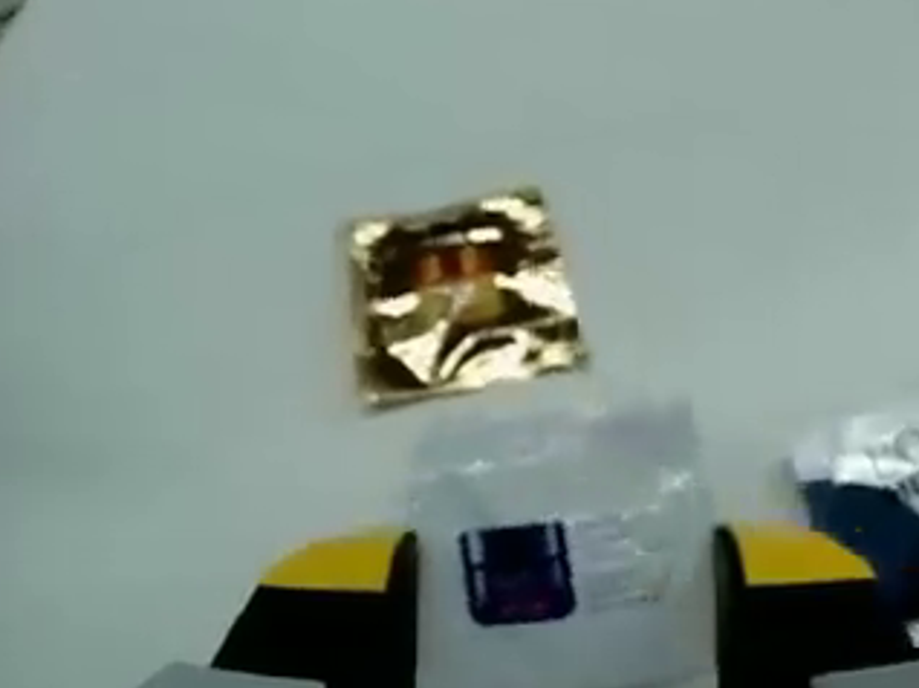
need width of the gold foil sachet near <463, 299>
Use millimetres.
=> 62 mm.
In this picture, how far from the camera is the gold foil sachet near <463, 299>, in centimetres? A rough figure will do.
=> 17 cm.
